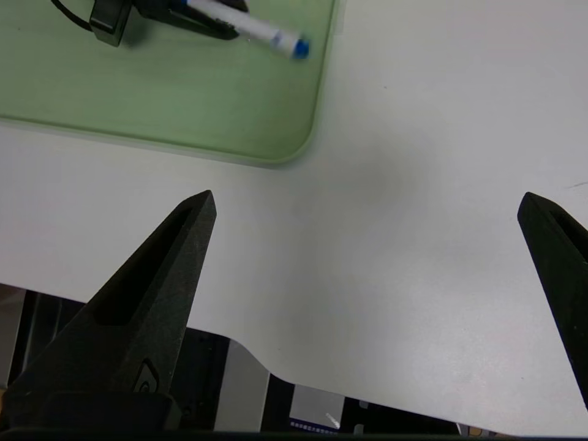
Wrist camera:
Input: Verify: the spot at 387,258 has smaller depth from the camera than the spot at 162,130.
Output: yes
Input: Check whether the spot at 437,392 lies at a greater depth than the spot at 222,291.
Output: no
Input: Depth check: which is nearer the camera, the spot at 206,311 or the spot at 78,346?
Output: the spot at 78,346
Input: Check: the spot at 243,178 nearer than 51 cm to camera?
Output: yes
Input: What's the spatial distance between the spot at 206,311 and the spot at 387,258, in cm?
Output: 15.4 cm
